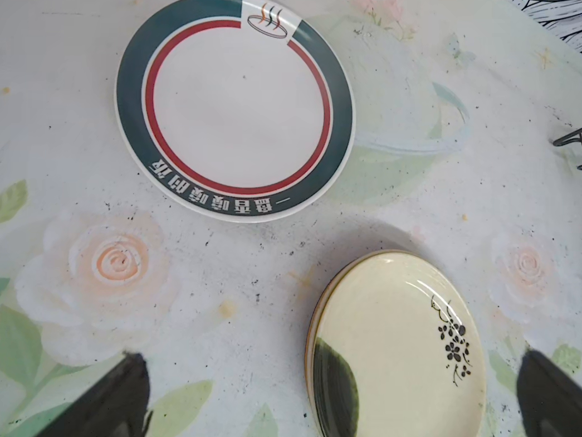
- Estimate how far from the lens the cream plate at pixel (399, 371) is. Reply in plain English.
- 0.297 m, roughly.
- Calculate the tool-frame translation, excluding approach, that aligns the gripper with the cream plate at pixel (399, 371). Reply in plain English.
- Move 0.053 m to the right and 0.183 m down.
